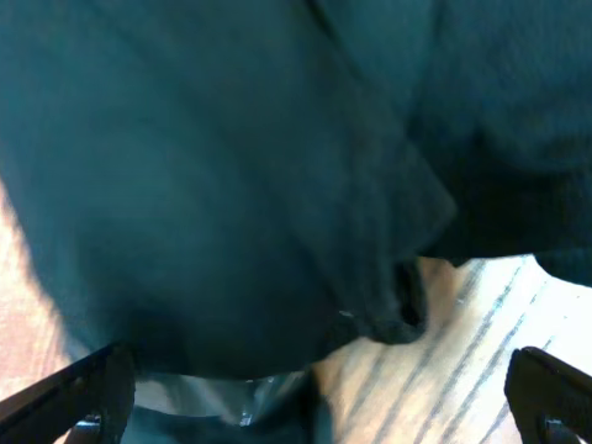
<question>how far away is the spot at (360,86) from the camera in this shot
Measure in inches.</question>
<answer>The spot at (360,86) has a depth from the camera of 4.5 inches.</answer>
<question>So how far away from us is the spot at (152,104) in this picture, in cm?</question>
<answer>Along the camera's viewing axis, the spot at (152,104) is 12.3 centimetres out.</answer>
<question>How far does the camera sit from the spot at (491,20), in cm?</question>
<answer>Along the camera's viewing axis, the spot at (491,20) is 10.2 centimetres out.</answer>
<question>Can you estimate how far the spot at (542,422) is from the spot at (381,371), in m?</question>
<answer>Going straight from the spot at (381,371) to the spot at (542,422) covers 0.059 metres.</answer>
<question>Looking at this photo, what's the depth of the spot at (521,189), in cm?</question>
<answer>The distance between the lens and the spot at (521,189) is 11.3 centimetres.</answer>
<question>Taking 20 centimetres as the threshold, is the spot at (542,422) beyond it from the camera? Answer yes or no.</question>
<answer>no</answer>
